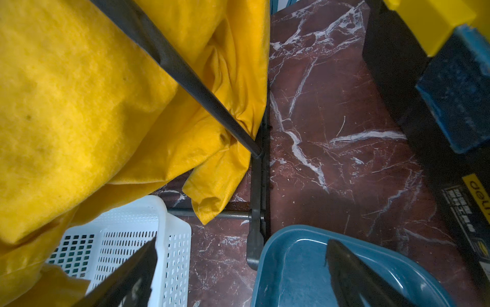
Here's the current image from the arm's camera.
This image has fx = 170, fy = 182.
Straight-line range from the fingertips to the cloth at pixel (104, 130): 106 millimetres.
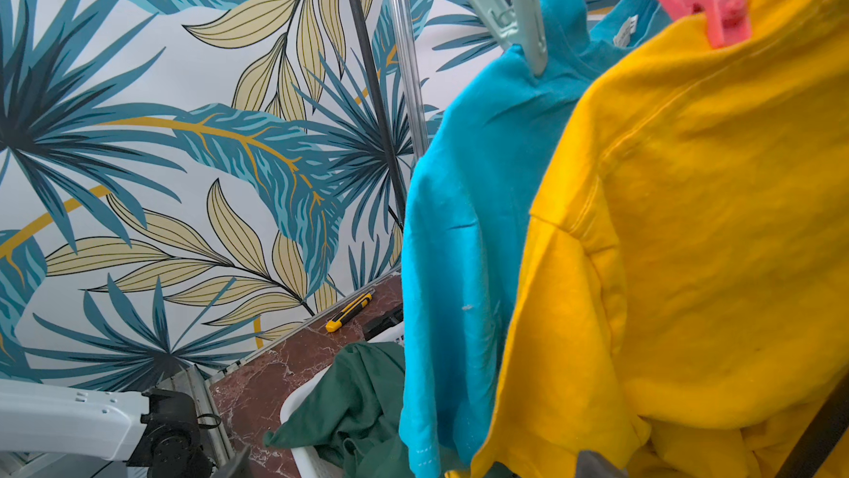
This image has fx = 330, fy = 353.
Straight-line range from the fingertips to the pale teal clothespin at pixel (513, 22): 191 millimetres.
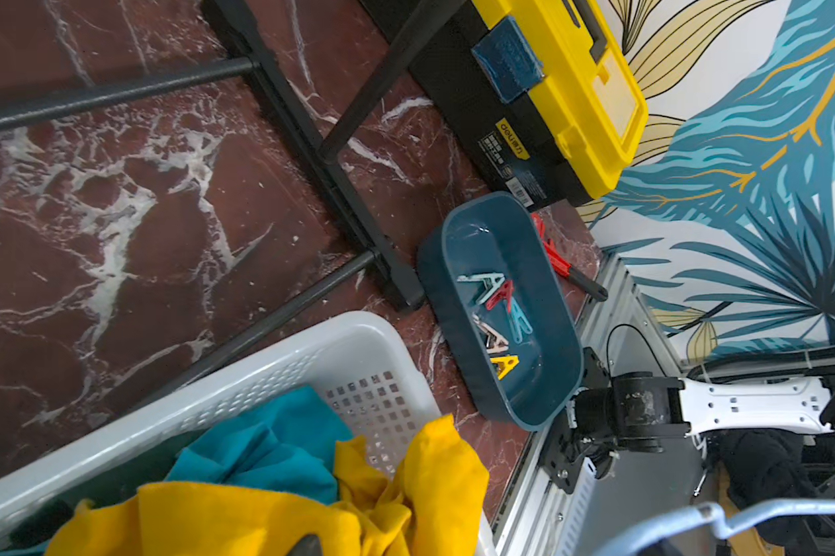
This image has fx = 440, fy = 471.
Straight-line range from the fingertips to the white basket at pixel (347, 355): 265 millimetres.
